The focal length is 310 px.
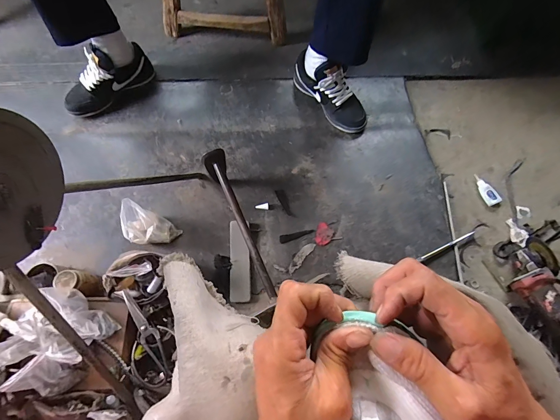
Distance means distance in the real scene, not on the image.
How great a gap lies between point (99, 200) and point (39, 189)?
42.3 cm

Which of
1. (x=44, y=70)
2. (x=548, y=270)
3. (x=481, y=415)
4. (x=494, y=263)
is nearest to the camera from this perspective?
(x=481, y=415)

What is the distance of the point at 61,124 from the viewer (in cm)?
83.7

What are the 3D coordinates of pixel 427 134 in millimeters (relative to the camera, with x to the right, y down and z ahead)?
(402, -206, 853)

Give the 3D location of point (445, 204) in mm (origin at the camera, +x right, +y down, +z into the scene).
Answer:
(415, -14, 784)

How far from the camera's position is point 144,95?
86.7cm

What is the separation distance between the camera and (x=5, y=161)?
1.074 ft

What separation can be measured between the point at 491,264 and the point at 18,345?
967mm

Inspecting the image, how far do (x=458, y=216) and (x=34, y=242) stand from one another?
0.836 meters

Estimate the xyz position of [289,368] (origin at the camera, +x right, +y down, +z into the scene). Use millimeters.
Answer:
(6, 104, 206)

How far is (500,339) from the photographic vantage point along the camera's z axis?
19.7cm

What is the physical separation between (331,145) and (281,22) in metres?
0.370

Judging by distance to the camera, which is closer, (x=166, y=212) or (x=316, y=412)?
(x=316, y=412)

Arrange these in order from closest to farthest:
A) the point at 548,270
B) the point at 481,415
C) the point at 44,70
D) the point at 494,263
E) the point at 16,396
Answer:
1. the point at 481,415
2. the point at 16,396
3. the point at 548,270
4. the point at 494,263
5. the point at 44,70

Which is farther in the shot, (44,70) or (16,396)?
(44,70)

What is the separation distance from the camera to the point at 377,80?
0.875 meters

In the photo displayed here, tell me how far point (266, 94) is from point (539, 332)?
2.784 feet

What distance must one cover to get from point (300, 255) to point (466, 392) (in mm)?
557

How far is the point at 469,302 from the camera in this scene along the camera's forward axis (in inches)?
8.14

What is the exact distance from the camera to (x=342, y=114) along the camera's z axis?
2.678ft

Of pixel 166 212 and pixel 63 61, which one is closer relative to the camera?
pixel 166 212

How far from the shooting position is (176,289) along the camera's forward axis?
0.323 metres

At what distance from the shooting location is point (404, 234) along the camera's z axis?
757 millimetres
